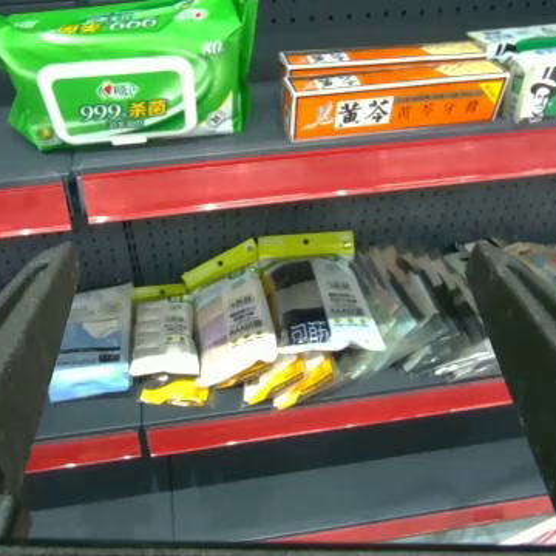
In image terms, the vertical direction the white pack at x=166, y=354 must move to reach the green wipes pack at x=128, y=70 is up.
the green wipes pack at x=128, y=70 is the destination; in depth from the camera, the white pack at x=166, y=354 goes closer
Answer: to be horizontally centred in the photo, the white pack at x=166, y=354 moves right.
the way the green wipes pack at x=128, y=70 has to move sideways to be horizontally centred in the shot: right.
